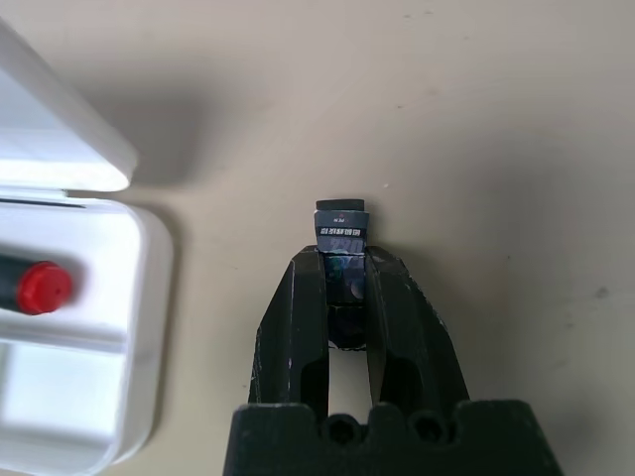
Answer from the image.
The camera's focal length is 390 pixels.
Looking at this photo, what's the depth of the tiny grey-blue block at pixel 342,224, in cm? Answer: 12
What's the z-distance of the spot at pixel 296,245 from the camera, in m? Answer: 0.13
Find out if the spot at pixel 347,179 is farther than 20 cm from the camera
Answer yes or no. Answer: No.
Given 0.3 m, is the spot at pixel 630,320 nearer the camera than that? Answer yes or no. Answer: Yes.
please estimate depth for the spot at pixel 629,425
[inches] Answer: 4
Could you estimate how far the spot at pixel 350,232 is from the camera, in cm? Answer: 12
